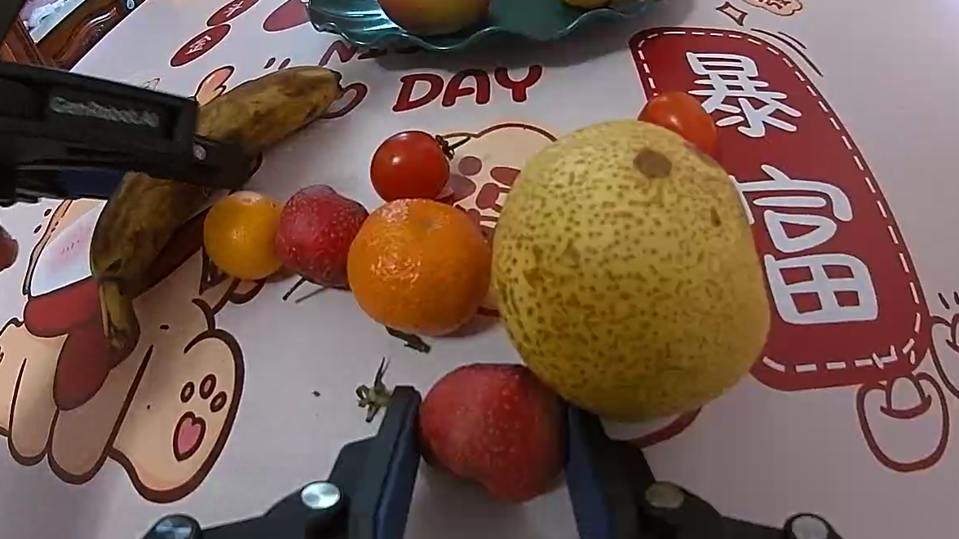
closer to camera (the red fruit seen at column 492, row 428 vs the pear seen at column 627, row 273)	pear
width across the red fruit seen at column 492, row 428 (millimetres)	32
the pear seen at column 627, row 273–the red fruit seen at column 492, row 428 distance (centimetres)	4.4
